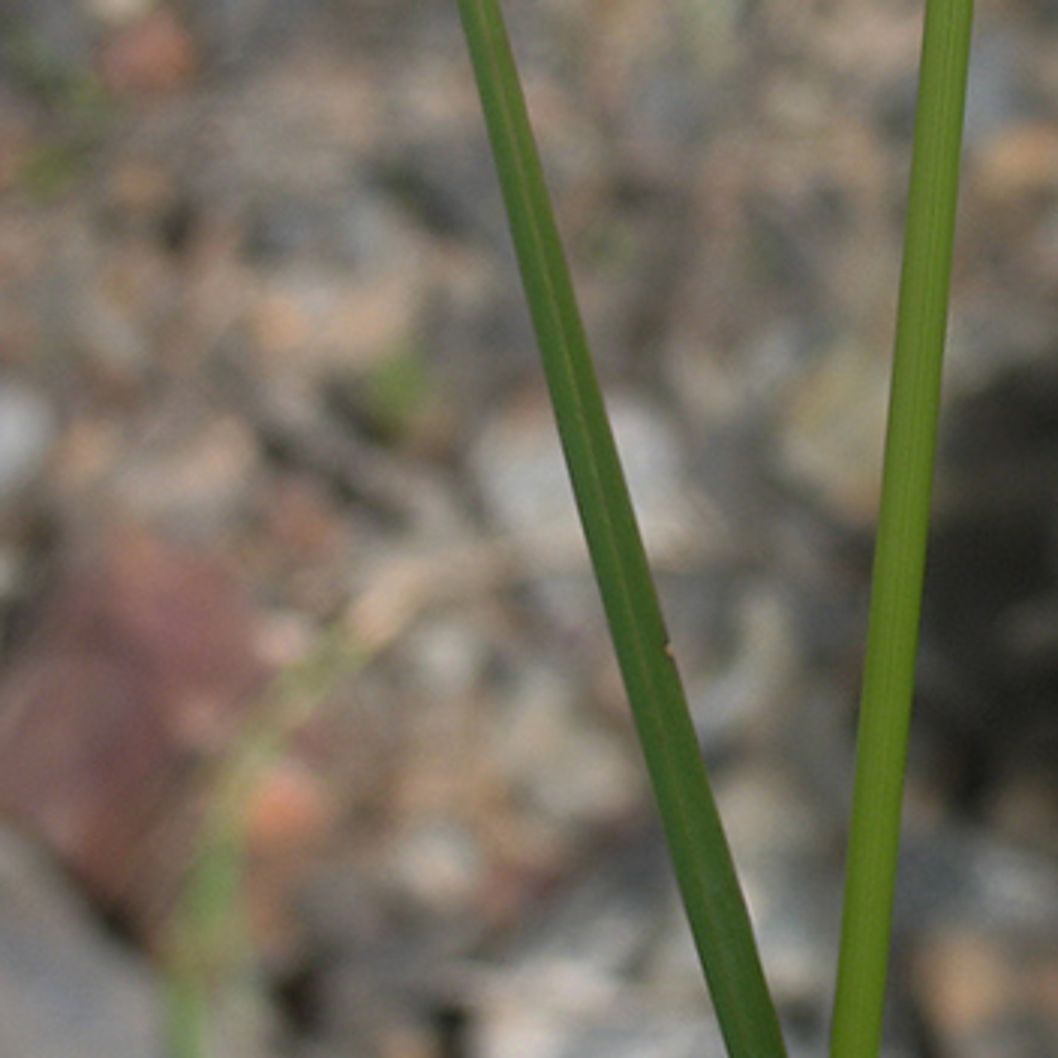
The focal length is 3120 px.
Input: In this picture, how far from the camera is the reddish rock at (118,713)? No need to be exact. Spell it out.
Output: thirty-nine centimetres
